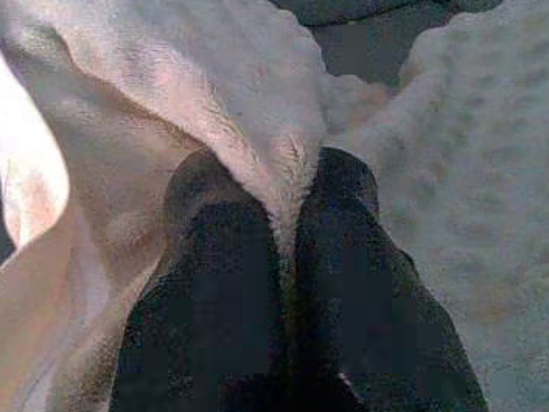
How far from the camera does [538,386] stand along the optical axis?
8.5cm

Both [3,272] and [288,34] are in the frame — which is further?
[288,34]

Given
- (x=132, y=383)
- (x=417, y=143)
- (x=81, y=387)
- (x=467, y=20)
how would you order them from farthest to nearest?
(x=467, y=20) > (x=417, y=143) > (x=81, y=387) > (x=132, y=383)

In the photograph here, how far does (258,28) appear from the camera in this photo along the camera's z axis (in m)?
0.138

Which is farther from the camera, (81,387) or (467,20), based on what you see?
(467,20)

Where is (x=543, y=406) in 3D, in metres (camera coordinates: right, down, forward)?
(0.033, 0.025, 0.083)

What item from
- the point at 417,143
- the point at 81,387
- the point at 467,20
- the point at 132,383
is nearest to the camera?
the point at 132,383

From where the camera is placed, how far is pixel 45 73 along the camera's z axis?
4.77 inches

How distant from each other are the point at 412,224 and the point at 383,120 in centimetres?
2.4

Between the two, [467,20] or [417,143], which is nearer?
[417,143]

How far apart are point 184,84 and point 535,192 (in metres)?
0.070

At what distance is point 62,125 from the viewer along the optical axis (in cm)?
11.3

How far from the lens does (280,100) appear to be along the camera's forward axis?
4.13 inches

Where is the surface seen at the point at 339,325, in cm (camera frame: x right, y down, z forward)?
(0.6, 1.2, 6.4)

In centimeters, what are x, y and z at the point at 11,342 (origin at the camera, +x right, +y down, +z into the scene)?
(-4.3, 2.2, 10.2)

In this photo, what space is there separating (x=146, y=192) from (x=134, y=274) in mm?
15

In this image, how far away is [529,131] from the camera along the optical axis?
0.444 feet

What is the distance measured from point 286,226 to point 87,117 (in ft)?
0.175

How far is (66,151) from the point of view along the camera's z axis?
0.111 m

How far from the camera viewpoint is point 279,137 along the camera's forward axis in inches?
3.58

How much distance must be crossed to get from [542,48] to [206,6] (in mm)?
78

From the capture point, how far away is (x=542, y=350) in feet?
0.293
